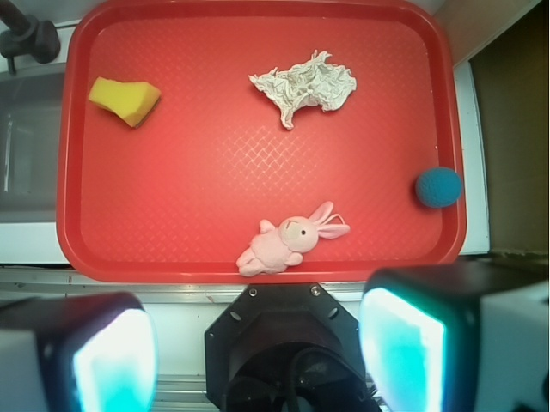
**Question:** how far away is the green sponge from the camera in this shot
A: 26.3 centimetres
B: 12.4 centimetres
**Answer:** A: 26.3 centimetres

**Question:** For a 2.6 centimetres opening, is the blue ball narrow enough?
A: Yes
B: No
**Answer:** B: No

**Question:** distance camera the pink plush toy
A: 48.3 centimetres
B: 25.3 centimetres
**Answer:** B: 25.3 centimetres

